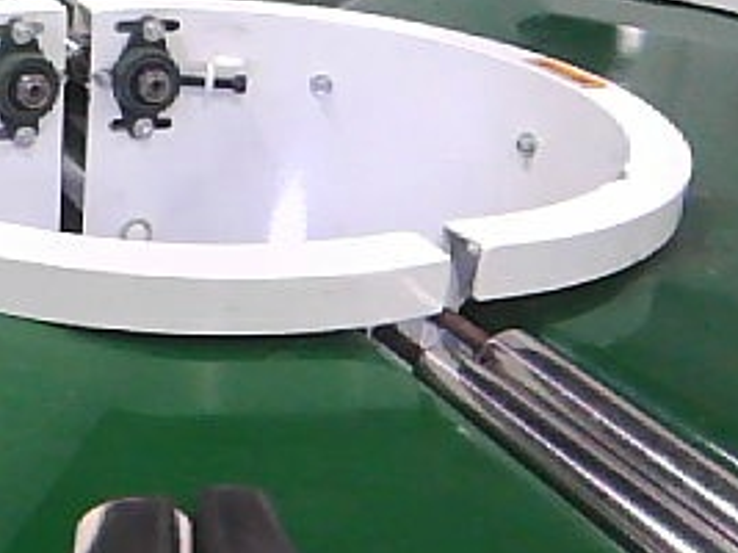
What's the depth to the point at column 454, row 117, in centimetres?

About 114.9 centimetres from the camera.

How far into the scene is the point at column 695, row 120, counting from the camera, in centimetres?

Estimated at 116.8 centimetres.

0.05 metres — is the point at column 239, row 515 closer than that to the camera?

Nope.

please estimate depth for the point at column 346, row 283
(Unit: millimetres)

Depth: 684 millimetres.

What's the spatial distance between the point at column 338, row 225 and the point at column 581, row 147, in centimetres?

I'd say 26.2 centimetres.

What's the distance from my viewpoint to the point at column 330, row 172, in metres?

1.201 metres.

